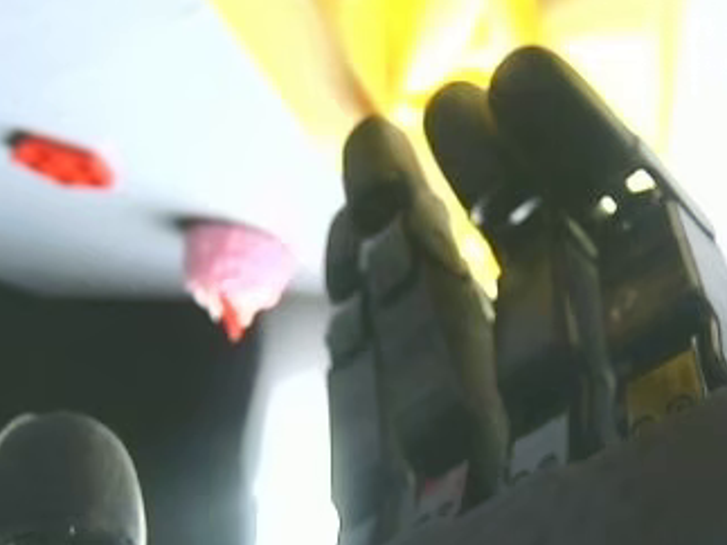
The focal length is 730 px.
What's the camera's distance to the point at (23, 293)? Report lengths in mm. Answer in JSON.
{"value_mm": 734}
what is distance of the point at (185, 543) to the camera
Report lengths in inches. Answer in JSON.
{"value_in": 22.7}
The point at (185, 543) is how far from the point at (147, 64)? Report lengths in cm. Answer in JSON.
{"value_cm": 41.8}
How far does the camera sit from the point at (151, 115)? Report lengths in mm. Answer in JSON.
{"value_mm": 330}
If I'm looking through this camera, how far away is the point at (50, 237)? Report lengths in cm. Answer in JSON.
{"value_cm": 54.1}
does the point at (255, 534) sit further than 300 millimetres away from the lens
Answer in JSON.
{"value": true}
